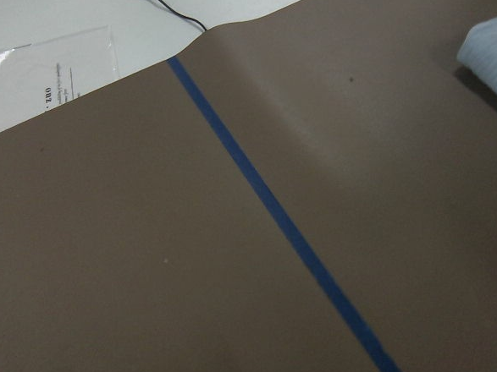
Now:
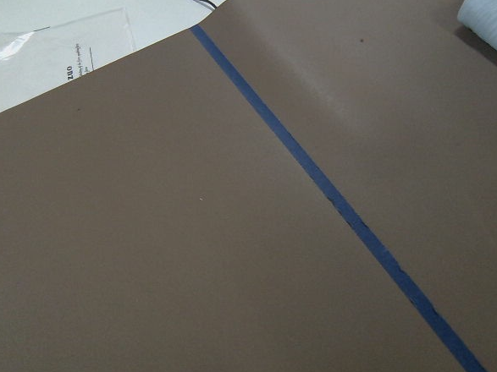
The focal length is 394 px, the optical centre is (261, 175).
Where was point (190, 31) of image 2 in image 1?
[167, 64]
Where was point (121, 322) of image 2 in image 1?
out of view
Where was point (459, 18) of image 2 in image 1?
[459, 58]
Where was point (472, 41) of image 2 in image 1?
[472, 85]
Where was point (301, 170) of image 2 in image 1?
[278, 231]
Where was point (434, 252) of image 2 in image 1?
[421, 337]
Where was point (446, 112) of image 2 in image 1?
[441, 167]
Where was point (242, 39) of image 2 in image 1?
[223, 74]
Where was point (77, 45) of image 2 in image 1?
[57, 65]
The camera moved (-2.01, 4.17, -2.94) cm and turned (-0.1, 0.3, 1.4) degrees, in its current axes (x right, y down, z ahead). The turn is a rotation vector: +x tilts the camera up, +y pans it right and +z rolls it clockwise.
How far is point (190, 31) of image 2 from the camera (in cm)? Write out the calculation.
Same point in image 1: (167, 64)
Lens distortion: small
Corrected for the turn = (167, 64) rotated by (0.1, -0.3, -1.4) degrees = (162, 65)
Shift in y = 65 - 31 = 34 px
Pixels from centre = 65 - 175 = -110 px
Depth = (focal length * move down - pixels from centre * move ahead) / shift = (394 * 4.17 - (-110) * (-2.94)) / 34 = (1642.98 - 323.4) / 34 = 1319.58 / 34 = 38.8 cm
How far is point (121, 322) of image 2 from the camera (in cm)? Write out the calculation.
Same point in image 1: out of view, so can't triangulate
Depth ≈ 25.5 cm
